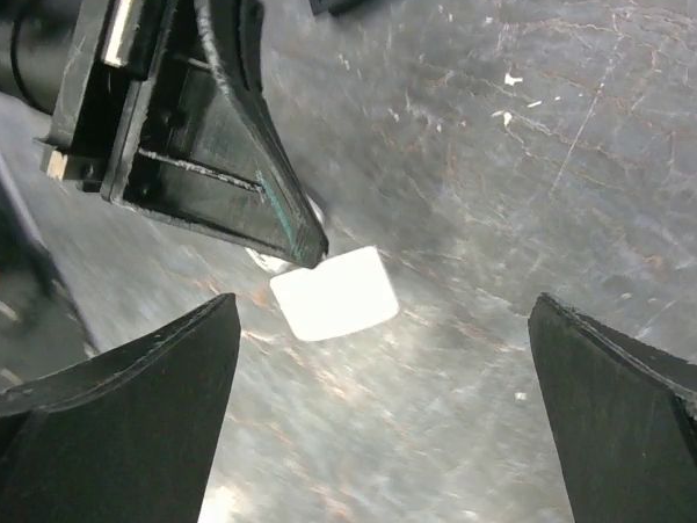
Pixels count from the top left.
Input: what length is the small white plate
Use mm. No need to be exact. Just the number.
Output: 48
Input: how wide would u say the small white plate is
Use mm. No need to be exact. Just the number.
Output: 32
